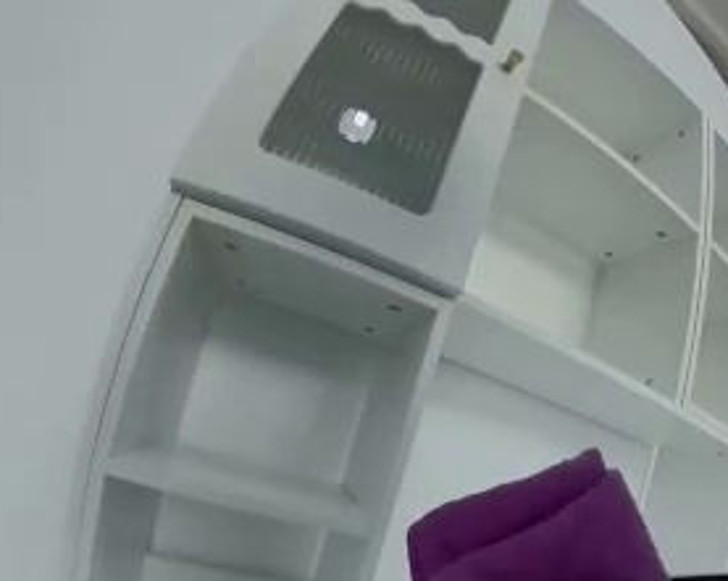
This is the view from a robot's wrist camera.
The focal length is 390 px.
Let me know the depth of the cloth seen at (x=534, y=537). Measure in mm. 98
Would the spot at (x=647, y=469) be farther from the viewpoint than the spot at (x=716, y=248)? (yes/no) Yes.
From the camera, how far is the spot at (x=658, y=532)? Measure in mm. 589
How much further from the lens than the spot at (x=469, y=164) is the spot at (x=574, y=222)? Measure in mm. 251
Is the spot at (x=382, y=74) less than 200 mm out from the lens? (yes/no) No.
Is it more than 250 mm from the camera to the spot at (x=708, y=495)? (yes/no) Yes.
